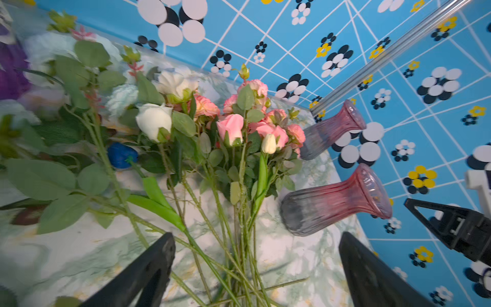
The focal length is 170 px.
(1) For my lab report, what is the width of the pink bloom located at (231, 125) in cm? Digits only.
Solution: 5
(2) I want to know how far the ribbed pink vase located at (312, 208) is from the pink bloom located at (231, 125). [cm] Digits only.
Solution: 26
